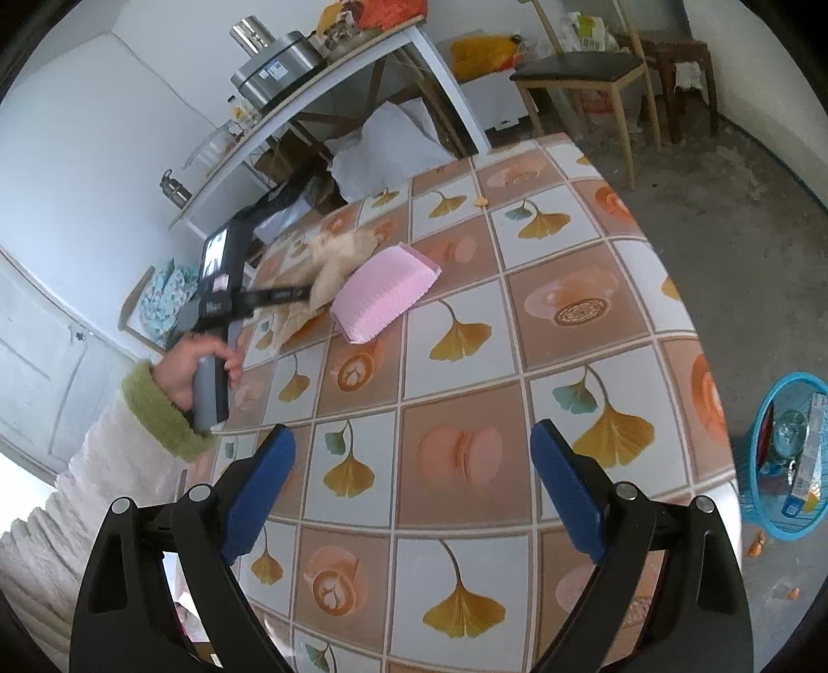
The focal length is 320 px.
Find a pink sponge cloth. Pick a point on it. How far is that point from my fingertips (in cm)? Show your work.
Where the fingertips would meet: at (413, 428), depth ~ 12.9 cm
Pink sponge cloth: at (389, 283), depth ~ 29.5 cm
Forward = object depth - fingertip depth = 29.5 - 12.9 = 16.6 cm
Right of the fingertips ~ -2.1 cm
Down from the fingertips ~ -8.9 cm
Total distance = sqrt(forward**2 + right**2 + down**2) = sqrt(16.6**2 + (-2.1)**2 + (-8.9)**2) = 19.0 cm
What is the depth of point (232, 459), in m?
0.33
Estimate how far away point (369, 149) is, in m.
1.30
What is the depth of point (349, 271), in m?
0.39
